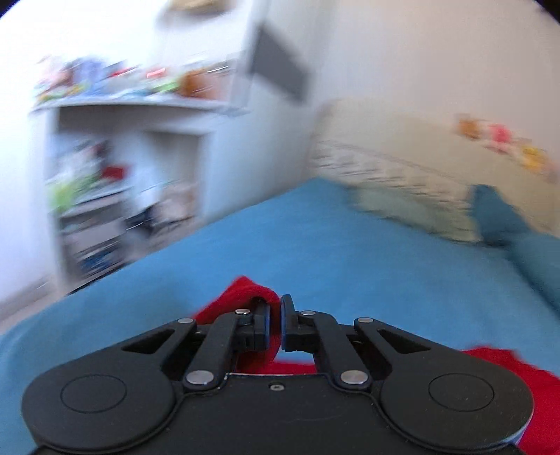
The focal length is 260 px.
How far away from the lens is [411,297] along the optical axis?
484 mm

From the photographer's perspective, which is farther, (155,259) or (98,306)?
(155,259)

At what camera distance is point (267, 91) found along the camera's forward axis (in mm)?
997

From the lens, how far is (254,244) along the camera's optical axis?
54.0 cm

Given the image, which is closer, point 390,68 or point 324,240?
point 324,240

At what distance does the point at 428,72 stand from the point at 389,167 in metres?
0.76

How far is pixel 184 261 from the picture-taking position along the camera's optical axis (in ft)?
1.38

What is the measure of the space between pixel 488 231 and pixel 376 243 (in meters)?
0.93

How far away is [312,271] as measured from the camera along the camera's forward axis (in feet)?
1.65

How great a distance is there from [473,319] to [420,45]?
1.72 metres

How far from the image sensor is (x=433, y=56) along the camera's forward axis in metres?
1.13

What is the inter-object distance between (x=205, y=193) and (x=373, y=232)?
1.889 ft

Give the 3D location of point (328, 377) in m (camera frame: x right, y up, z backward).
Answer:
(0.014, -0.036, -0.062)

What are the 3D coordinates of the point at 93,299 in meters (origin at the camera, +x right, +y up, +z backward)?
(-0.241, -0.073, -0.282)

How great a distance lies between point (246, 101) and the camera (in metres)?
0.88

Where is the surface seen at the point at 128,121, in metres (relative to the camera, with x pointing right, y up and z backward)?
(-0.553, 0.464, -0.799)

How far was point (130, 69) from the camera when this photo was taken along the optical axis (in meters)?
0.71

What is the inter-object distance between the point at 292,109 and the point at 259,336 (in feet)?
4.82

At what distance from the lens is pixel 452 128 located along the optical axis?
124.7cm

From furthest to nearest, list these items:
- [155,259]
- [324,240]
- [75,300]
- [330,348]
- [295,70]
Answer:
[295,70]
[324,240]
[155,259]
[75,300]
[330,348]

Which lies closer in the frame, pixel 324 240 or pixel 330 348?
pixel 330 348

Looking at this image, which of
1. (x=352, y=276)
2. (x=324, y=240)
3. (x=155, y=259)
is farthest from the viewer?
(x=324, y=240)

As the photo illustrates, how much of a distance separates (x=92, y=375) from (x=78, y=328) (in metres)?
0.27
